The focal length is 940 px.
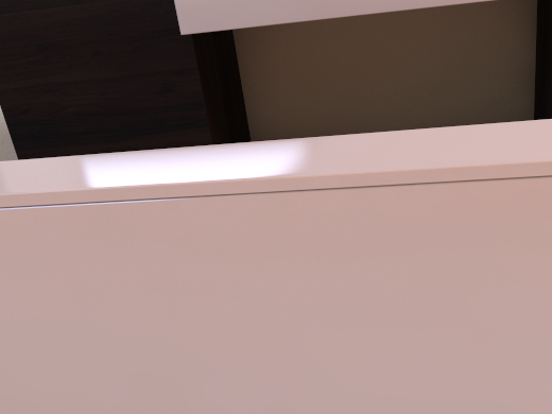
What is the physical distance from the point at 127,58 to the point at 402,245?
102cm

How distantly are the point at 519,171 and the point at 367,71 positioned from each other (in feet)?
4.33

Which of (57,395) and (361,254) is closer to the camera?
(361,254)

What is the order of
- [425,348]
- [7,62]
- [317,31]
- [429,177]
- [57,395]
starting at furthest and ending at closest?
[317,31]
[7,62]
[57,395]
[425,348]
[429,177]

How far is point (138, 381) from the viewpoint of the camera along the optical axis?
1.02 meters

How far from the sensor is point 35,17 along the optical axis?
175cm

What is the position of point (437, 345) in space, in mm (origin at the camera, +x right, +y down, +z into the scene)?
(159, 137, 941)

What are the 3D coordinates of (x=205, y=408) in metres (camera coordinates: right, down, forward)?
(-0.08, 0.22, 1.02)

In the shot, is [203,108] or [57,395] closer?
[57,395]

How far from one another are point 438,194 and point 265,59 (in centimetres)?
133

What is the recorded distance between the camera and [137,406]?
40.6 inches

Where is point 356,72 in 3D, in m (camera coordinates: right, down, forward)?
(0.17, -0.29, 2.14)

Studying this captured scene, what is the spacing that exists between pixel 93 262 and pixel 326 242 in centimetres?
24

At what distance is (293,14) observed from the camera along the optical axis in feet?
5.31

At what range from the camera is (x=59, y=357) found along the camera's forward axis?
1.02 m

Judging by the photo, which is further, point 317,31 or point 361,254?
point 317,31

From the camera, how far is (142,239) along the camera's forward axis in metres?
0.92

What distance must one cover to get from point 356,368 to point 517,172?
26 cm

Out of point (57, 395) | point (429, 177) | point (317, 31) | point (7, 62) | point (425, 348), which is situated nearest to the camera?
point (429, 177)

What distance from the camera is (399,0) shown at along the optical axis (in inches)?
62.6

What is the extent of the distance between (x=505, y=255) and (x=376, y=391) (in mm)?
203

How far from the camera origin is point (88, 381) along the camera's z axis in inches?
40.4

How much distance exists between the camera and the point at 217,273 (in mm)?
933
